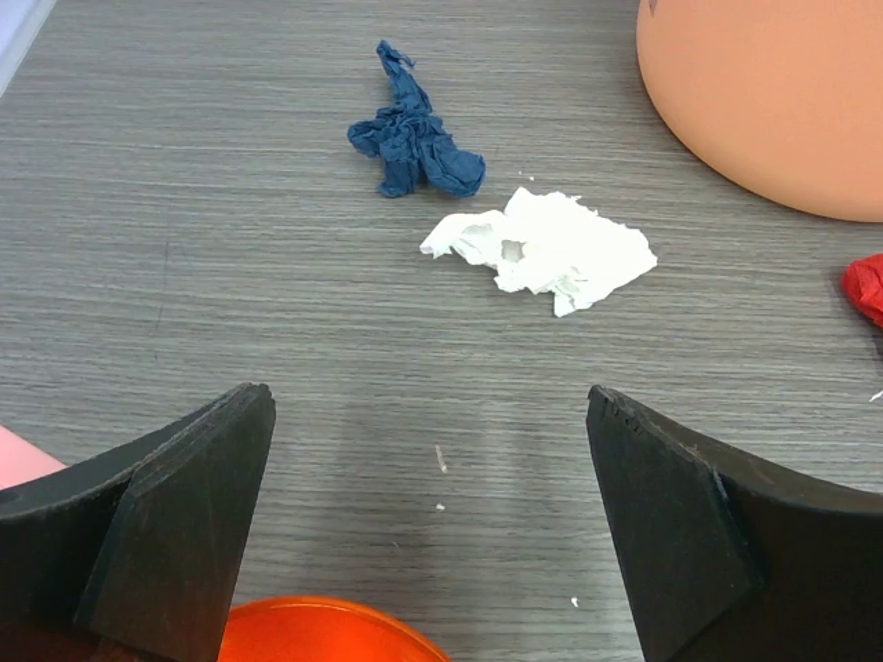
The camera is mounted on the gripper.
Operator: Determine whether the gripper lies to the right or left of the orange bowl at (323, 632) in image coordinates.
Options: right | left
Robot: right
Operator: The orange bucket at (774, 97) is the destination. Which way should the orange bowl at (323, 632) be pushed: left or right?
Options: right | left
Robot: right
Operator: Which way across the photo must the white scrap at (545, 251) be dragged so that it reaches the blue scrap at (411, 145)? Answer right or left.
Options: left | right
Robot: left
